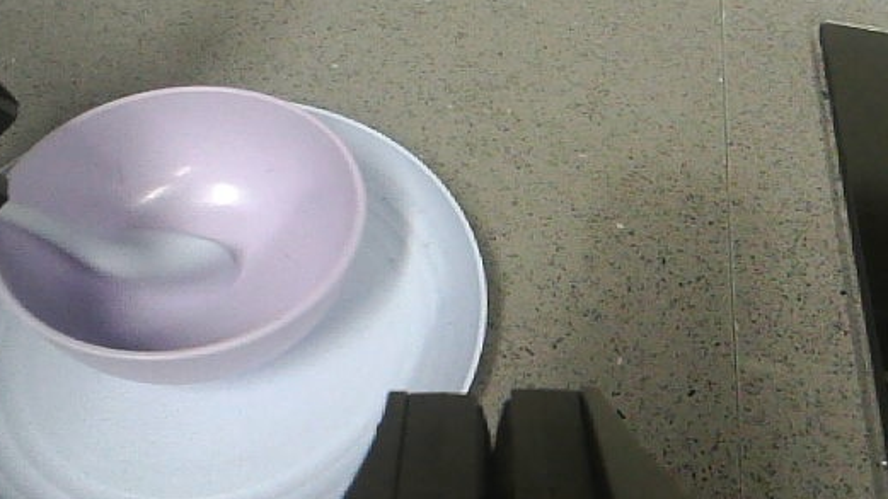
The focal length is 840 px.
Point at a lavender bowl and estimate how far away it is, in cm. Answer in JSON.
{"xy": [232, 166], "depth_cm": 37.5}
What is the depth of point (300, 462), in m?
0.318
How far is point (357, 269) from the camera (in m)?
0.372
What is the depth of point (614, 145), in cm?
45.1
